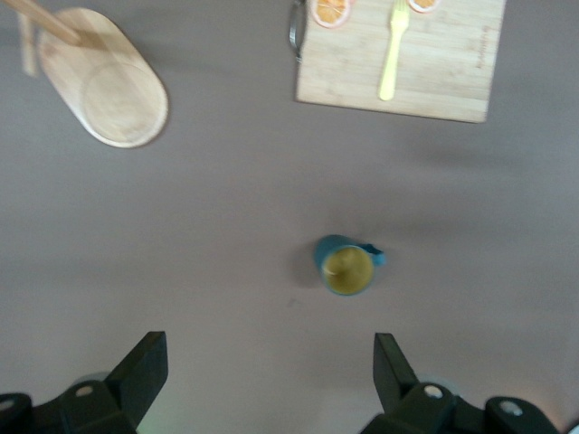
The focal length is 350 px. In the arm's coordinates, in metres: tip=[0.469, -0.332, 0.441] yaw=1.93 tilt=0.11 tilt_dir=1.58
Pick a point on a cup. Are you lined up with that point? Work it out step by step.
Cup: pixel (346, 267)
Going straight down, the gripper lands at: (258, 224)
Offset right in the picture ≈ 0.144 m
Offset up in the picture ≈ -0.070 m
Picture right, in the arm's axes = (cos(yaw), sin(yaw)) = (cos(1.93), sin(1.93)) = (-0.352, 0.936)
Picture up, in the arm's axes = (-sin(yaw), cos(yaw)) = (-0.936, -0.352)
Move = offset right × picture right + offset up × picture up = 0.144 × (-0.352, 0.936) + (-0.070) × (-0.936, -0.352) = (0.015, 0.159) m
Target = tip + move = (0.469, -0.332) + (0.015, 0.159) = (0.484, -0.173) m
Length of the move = √(0.015² + 0.159²) = 0.160 m
Lined up (within 0.02 m)? 0.160 ≥ 0.02, so no
